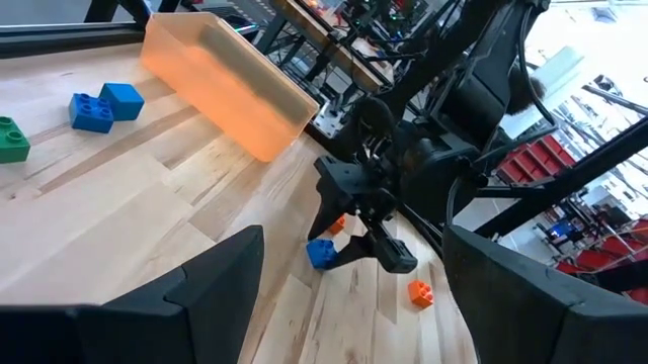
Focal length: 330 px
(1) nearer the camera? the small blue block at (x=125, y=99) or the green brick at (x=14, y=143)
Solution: green brick
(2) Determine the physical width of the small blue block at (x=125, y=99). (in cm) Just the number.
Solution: 3.3
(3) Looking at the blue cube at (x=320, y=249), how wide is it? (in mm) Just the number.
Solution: 34
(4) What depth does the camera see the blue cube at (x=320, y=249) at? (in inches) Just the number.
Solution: 16.7
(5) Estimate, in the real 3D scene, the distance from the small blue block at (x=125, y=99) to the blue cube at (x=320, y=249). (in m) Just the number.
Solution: 0.281
